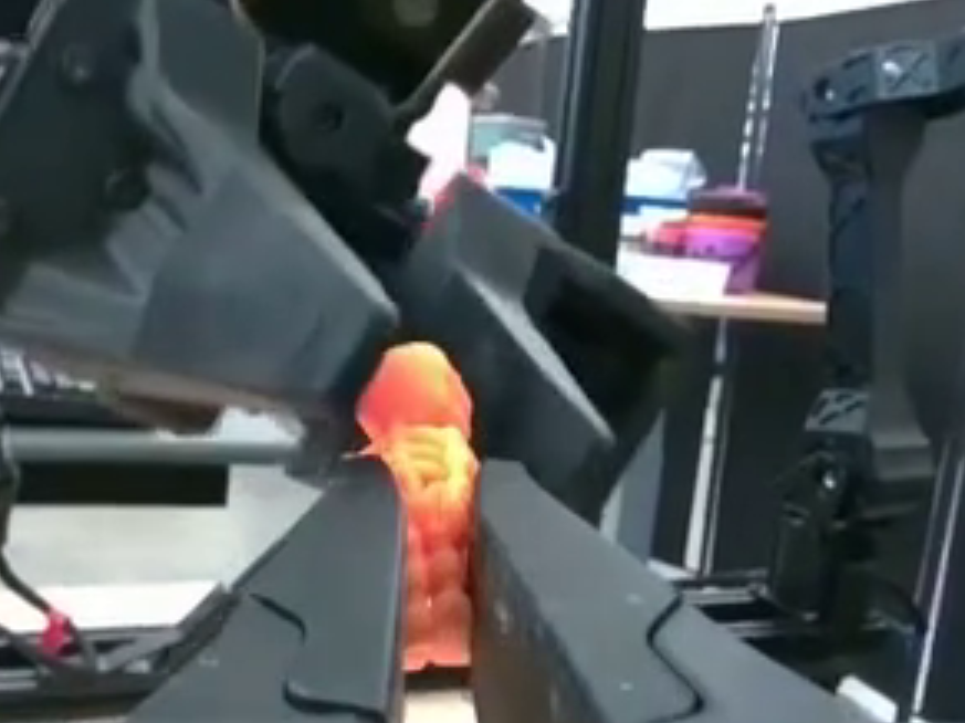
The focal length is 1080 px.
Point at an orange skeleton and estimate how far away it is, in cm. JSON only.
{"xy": [412, 409], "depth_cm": 10.6}
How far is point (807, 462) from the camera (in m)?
0.76
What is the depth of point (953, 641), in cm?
237.3
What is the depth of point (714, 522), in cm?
279.8
